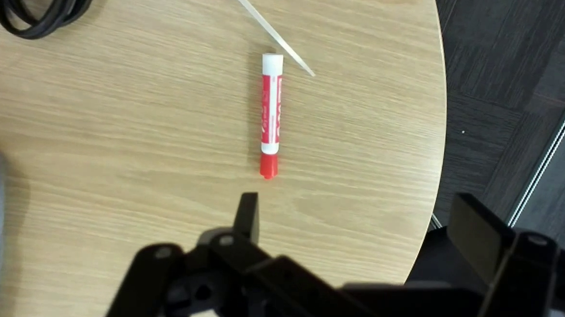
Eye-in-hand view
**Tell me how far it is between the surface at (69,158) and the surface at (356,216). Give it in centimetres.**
The surface at (356,216) lies at a distance from the surface at (69,158) of about 29.7 centimetres.

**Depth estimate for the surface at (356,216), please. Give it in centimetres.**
The camera is separated from the surface at (356,216) by 39.7 centimetres.

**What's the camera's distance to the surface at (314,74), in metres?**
The distance between the lens and the surface at (314,74) is 0.334 metres.

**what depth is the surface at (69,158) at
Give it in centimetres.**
From the lens, the surface at (69,158) is about 33.4 centimetres away.

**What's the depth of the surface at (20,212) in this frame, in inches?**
The estimated depth of the surface at (20,212) from the camera is 13.7 inches.

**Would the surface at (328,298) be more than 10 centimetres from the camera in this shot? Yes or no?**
no

